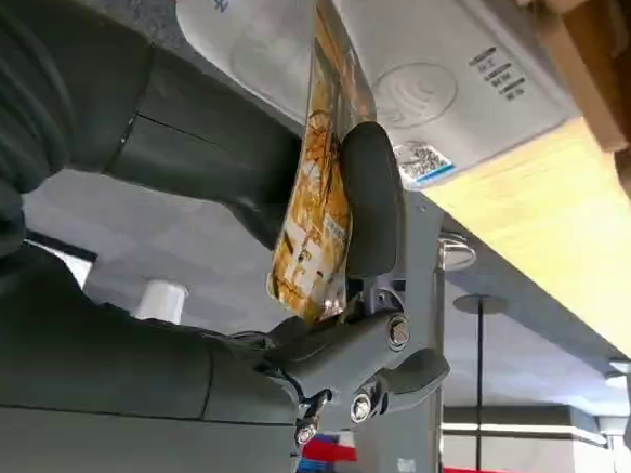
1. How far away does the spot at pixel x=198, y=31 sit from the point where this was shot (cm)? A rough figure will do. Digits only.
16
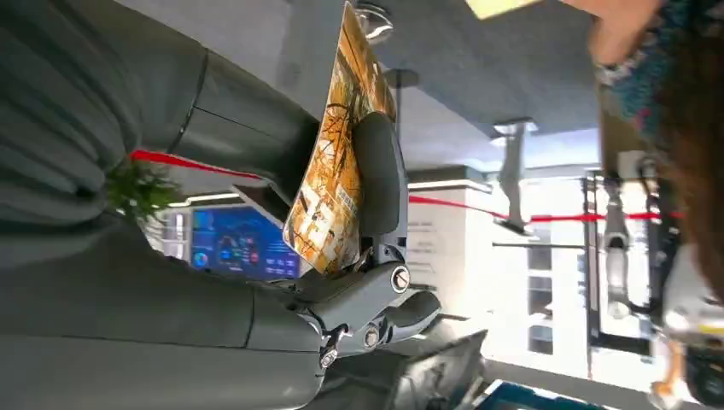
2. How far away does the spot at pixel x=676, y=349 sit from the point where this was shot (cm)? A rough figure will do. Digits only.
140
